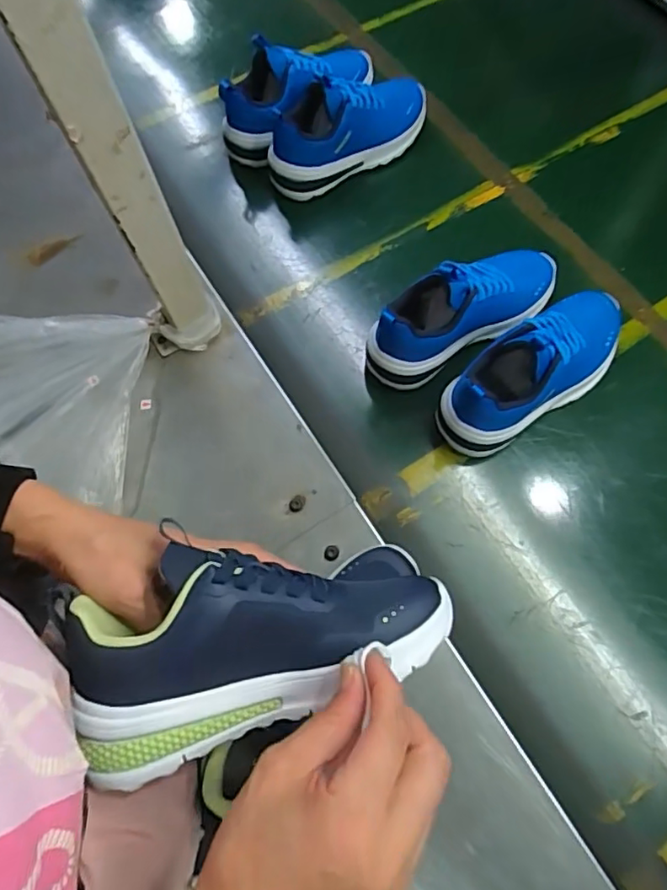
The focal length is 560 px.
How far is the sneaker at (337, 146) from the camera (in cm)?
69.2
